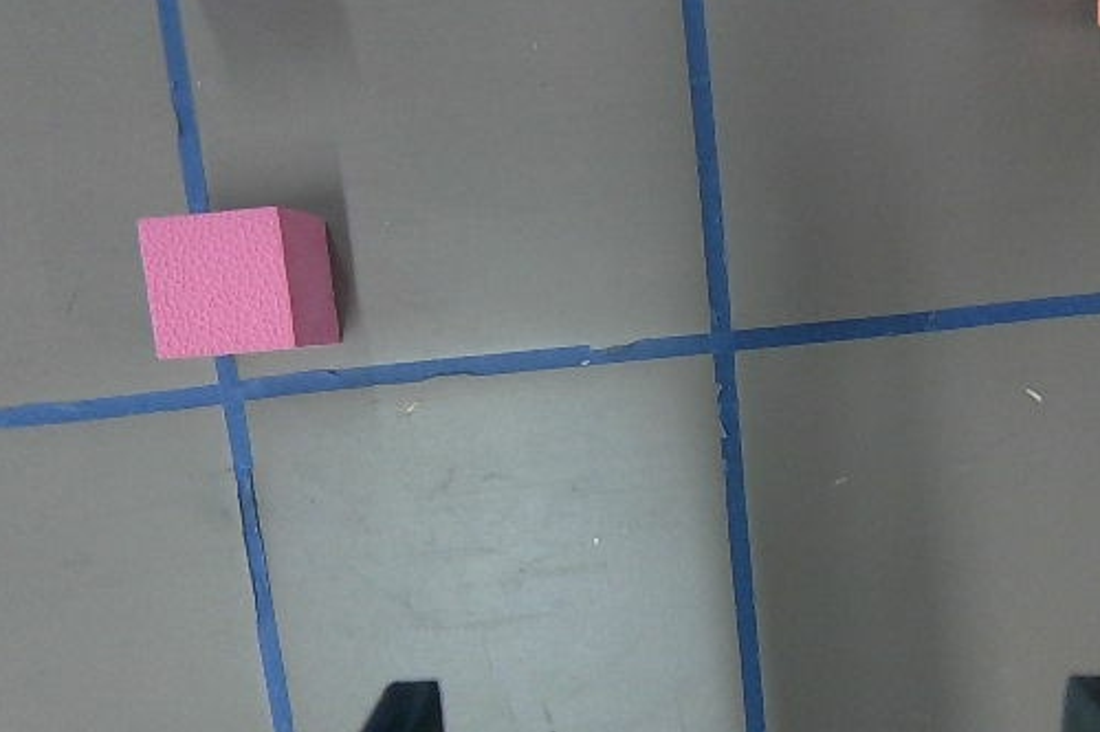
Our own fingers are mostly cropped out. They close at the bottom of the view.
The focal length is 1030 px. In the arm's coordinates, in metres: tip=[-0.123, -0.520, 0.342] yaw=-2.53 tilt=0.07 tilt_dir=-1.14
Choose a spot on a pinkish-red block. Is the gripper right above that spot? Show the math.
Pinkish-red block: at (243, 275)
Going straight down, the gripper lands at: (709, 432)
Error right in the image ≈ -0.195 m
Error up in the image ≈ 0.077 m
Image right, in the arm's axes = (cos(yaw), sin(yaw)) = (cos(-2.53), sin(-2.53)) = (-0.819, -0.574)
Image up, in the arm's axes = (-sin(yaw), cos(yaw)) = (0.574, -0.819)
Move = error right * image right + error up * image up = -0.195 * (-0.819, -0.574) + 0.077 * (0.574, -0.819) = (0.204, 0.049) m
Target = tip + move = (-0.123, -0.520) + (0.204, 0.049) = (0.081, -0.471) m
Length of the move = sqrt(0.204^2 + 0.049^2) = 0.210 m
Lined up (within 0.02 m)? 0.210 >= 0.02, so no
